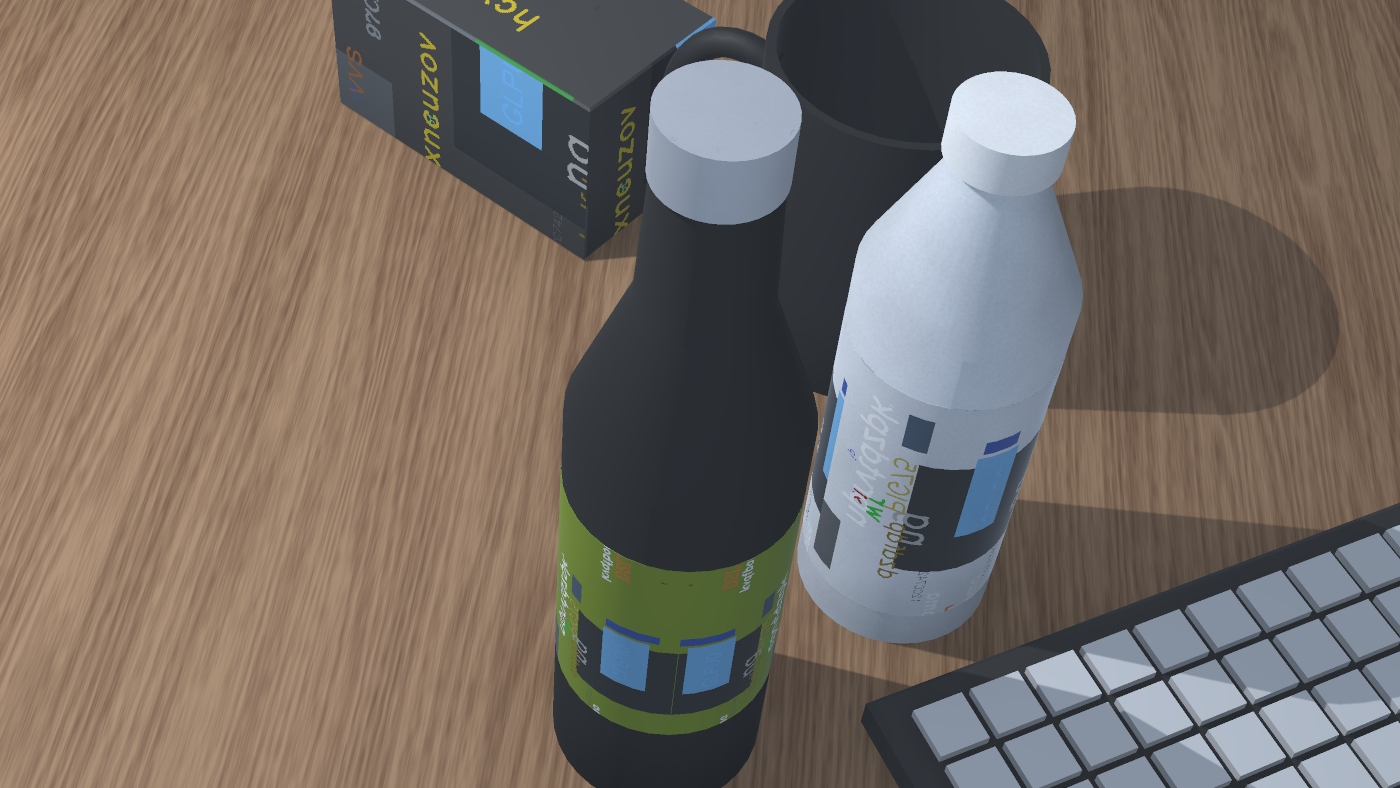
| direct distance the bottle at (x=944, y=370)–the box at (x=520, y=97) | 21.8 centimeters |
| estimated depth of the box at (x=520, y=97) | 62.7 centimeters |
| camera range to the bottle at (x=944, y=370) | 47.3 centimeters |
| the spot at (x=502, y=148) camera range | 65.2 centimeters |
| the spot at (x=759, y=27) range from camera | 75.2 centimeters |
| 3D dist the spot at (x=576, y=721) to the spot at (x=722, y=44) | 22.0 centimeters |
| farther one between the spot at (x=576, y=721) and the spot at (x=25, y=391) | the spot at (x=25, y=391) |
